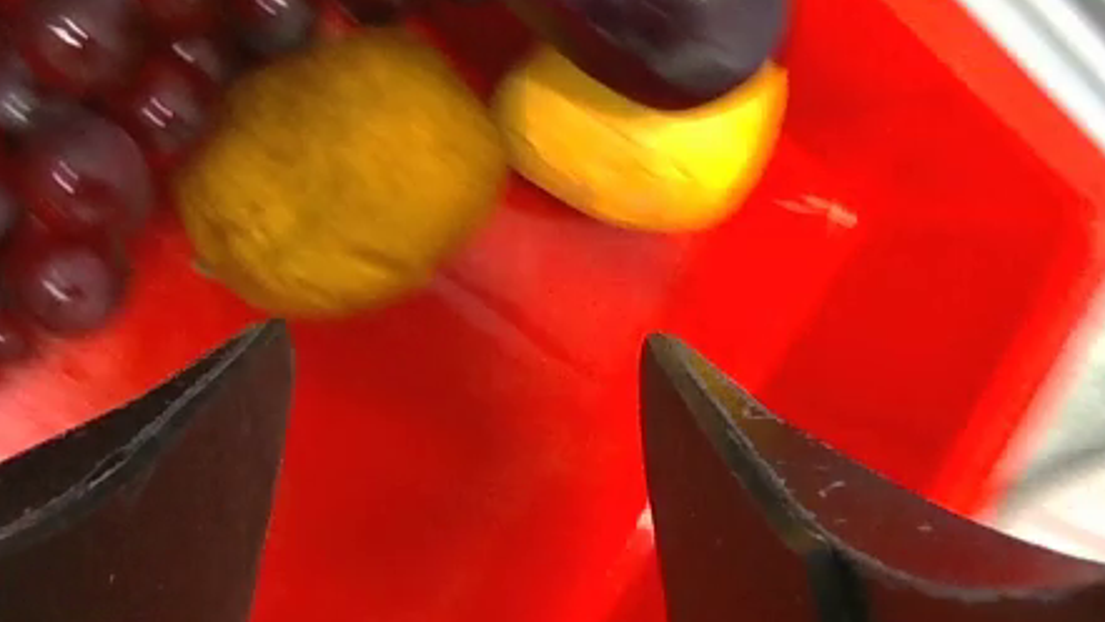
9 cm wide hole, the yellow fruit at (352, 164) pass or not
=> Yep.
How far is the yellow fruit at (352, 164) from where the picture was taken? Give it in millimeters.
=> 191
